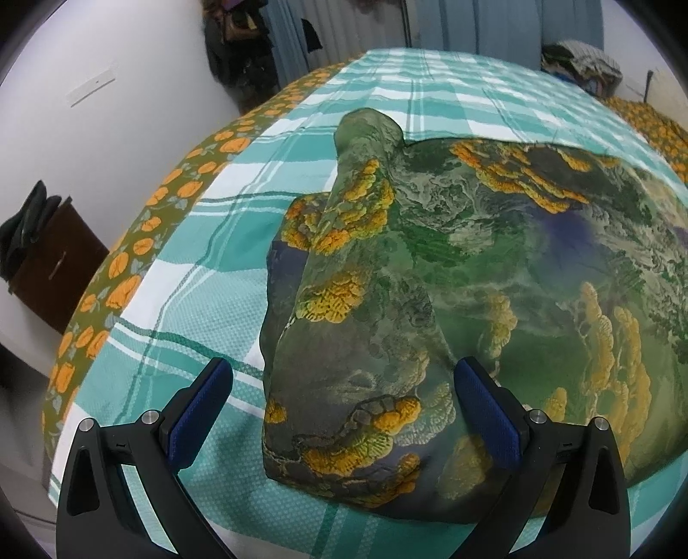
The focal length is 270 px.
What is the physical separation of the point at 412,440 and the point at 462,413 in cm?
2.2

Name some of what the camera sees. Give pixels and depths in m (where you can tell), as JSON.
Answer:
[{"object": "large garment", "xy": [430, 280], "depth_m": 0.116}, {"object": "dark cabinet", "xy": [47, 262]}, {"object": "sleeve", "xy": [361, 142], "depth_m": 0.148}]

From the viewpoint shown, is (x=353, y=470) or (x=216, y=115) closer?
(x=353, y=470)

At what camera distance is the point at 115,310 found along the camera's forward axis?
7.60 inches

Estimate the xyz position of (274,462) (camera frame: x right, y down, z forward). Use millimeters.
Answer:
(-28, 76, 92)

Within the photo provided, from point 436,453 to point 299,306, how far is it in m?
0.084

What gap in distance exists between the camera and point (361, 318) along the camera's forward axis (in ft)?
0.350

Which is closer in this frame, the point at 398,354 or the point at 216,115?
the point at 398,354

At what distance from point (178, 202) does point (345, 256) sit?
29.0 centimetres

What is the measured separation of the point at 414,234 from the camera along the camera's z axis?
0.424ft

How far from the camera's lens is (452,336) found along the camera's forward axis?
0.103 m

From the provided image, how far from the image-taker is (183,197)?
0.295m

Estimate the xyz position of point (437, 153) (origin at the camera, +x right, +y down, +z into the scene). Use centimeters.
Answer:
(6.8, -9.3, 16.2)

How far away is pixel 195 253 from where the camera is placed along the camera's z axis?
220 mm

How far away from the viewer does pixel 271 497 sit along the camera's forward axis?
9.2 centimetres

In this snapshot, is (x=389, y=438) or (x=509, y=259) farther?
(x=509, y=259)

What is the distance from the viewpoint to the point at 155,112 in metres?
1.165

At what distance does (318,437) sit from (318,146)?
328mm
